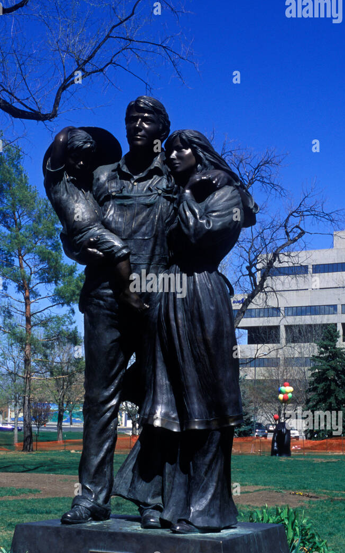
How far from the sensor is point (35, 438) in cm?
5068

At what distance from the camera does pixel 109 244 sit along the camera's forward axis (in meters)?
4.65

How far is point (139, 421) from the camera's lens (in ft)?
14.7

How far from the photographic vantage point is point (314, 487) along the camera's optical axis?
1592 centimetres

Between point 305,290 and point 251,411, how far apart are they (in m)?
19.4

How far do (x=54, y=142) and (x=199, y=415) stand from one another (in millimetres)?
1980

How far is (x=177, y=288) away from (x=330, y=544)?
6.03 meters

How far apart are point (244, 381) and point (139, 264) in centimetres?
5037

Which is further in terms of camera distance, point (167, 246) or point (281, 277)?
point (281, 277)

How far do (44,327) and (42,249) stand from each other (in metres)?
3.24

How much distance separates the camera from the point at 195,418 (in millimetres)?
4359

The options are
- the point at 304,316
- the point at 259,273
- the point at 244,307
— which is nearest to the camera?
the point at 244,307

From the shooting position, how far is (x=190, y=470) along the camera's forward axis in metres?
4.48

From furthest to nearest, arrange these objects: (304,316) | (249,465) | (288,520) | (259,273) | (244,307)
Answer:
(304,316)
(259,273)
(244,307)
(249,465)
(288,520)

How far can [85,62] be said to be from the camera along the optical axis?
56.4 feet

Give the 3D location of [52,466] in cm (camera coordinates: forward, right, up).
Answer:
(2036, -332, -524)

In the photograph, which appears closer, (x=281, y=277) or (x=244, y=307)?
(x=244, y=307)

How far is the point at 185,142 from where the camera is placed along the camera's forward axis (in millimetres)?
4927

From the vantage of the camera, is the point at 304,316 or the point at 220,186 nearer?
the point at 220,186

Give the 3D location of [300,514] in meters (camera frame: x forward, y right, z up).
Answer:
(10.88, 1.88, -3.49)

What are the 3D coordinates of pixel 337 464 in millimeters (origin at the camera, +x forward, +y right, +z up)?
(24139, 5364, -6081)

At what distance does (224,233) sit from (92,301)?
97 centimetres

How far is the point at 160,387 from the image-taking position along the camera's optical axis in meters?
4.55
